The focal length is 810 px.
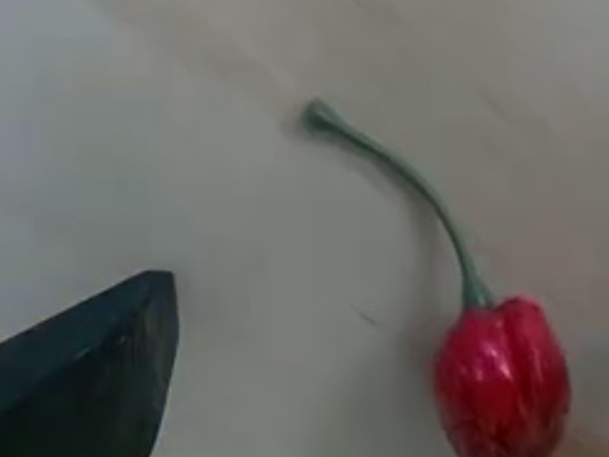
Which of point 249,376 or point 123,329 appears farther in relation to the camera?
point 249,376

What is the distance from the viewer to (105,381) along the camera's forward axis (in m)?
0.088

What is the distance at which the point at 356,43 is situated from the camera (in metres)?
0.100

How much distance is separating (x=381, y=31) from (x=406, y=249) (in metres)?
0.029

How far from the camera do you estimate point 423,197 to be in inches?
4.13

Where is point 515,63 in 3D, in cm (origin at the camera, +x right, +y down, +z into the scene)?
(2.7, -2.1, 9.8)

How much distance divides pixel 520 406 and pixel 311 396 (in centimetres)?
3.2

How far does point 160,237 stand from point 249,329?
0.058 feet

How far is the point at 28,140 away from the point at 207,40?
0.028 metres

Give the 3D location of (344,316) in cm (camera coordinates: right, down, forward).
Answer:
(0.6, 1.2, 11.2)

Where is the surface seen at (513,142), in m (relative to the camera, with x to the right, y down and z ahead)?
(0.027, -0.011, 0.101)

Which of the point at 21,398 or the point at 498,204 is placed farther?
the point at 498,204

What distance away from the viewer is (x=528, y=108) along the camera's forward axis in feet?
0.327

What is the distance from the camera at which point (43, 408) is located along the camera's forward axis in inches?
3.01

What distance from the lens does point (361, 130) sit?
10.3 cm

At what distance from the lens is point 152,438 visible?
103 mm

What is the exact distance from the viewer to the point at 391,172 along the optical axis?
0.343ft

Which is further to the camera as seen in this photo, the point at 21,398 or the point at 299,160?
the point at 299,160

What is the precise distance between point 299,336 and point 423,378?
18mm

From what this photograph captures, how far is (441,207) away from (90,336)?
46mm

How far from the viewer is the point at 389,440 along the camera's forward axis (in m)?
0.117
